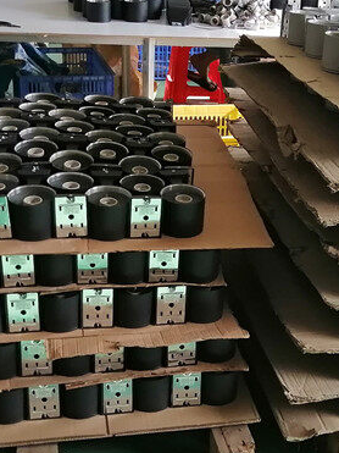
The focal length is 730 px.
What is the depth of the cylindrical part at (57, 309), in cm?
195.4
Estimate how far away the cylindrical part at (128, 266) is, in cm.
196.4
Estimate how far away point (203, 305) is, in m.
2.009
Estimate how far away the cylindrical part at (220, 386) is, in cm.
210.2
